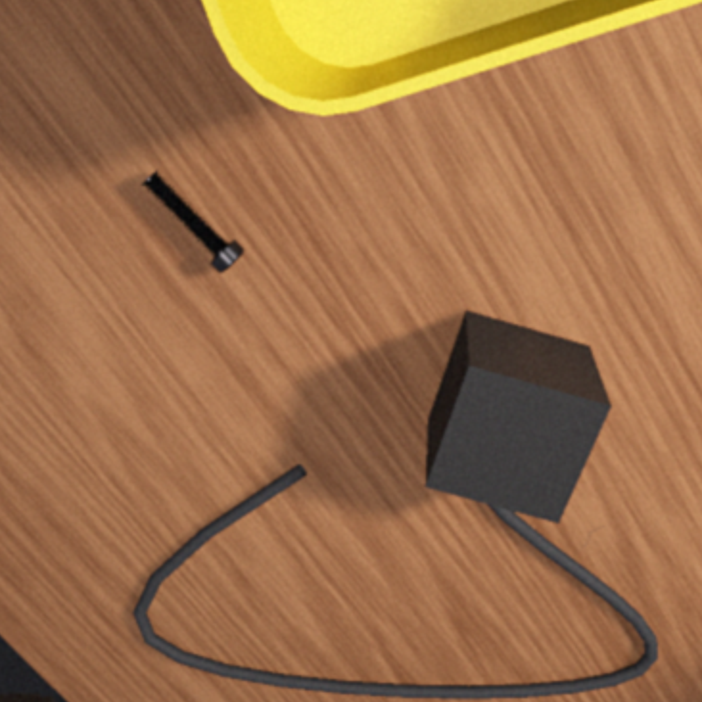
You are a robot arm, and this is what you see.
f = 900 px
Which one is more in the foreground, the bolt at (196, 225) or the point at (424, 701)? The bolt at (196, 225)
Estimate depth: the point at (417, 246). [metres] 0.23 meters
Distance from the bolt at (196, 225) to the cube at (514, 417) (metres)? 0.09 meters
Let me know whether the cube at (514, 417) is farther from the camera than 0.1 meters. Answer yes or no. Yes
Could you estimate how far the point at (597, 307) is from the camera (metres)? 0.24 meters
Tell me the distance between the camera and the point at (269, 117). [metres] 0.22 meters
